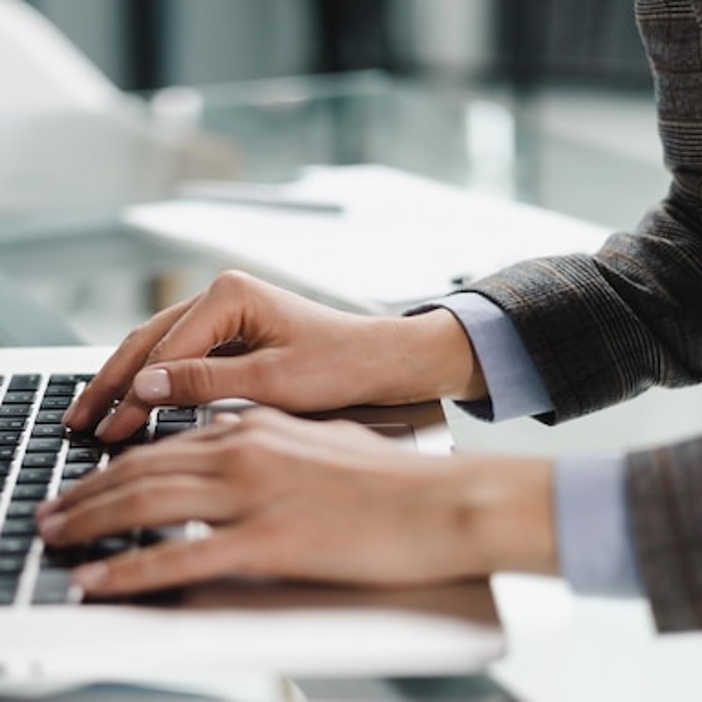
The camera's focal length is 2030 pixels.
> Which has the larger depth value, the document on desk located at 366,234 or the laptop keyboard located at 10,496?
The document on desk is the more distant one.
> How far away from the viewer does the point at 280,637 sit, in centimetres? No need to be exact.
68 cm.
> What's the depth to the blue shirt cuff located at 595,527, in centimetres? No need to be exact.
It's 71 cm away.
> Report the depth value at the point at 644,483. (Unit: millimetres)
The point at 644,483 sits about 718 mm away.
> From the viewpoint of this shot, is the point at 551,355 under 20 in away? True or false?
False.
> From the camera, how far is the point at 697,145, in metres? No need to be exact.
Close to 1.03 m.
